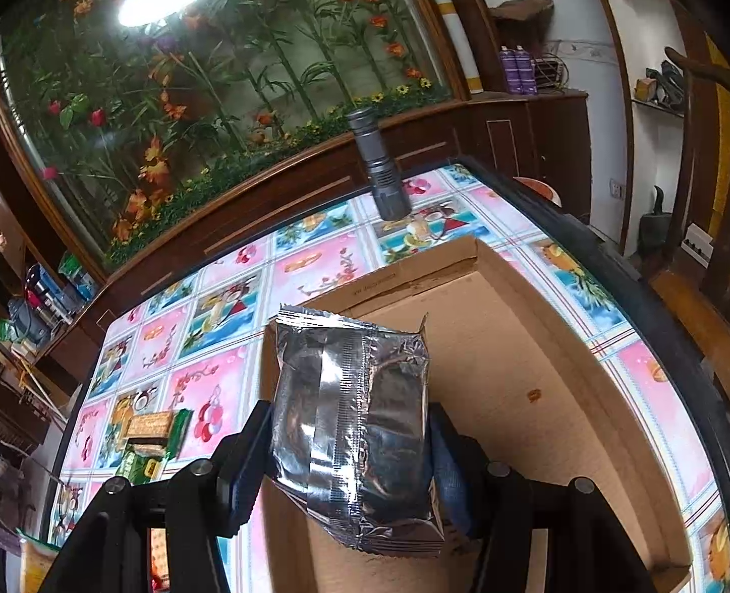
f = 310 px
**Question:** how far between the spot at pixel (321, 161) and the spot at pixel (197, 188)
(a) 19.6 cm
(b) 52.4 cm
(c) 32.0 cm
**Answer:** b

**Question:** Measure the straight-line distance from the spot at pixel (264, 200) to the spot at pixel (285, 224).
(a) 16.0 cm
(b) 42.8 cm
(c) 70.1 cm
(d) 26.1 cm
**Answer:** c

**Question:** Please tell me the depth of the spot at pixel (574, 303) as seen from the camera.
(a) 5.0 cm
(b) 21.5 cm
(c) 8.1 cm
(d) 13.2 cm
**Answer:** b

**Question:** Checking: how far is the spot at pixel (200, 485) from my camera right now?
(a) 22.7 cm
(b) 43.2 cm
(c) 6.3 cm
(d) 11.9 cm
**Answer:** c

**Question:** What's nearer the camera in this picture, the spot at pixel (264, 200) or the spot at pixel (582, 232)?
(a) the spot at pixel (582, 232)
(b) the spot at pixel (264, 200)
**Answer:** a

